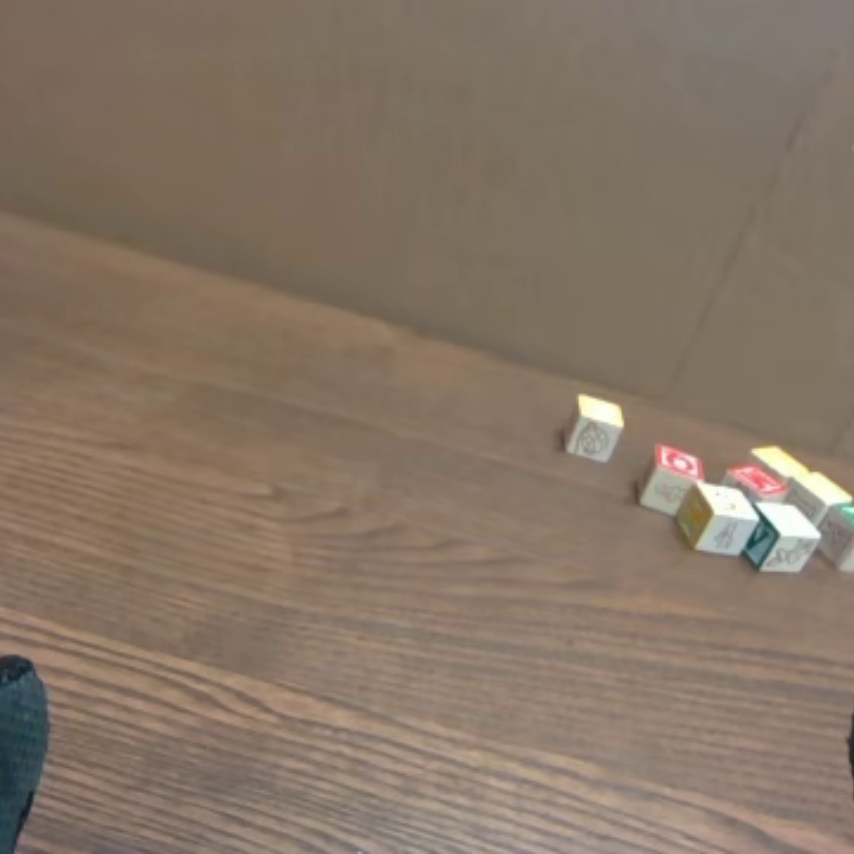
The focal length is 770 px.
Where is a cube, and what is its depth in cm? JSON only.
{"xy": [715, 518], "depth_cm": 44.2}
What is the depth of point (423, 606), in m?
0.35
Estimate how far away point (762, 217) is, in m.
0.56
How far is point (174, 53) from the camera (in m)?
0.56
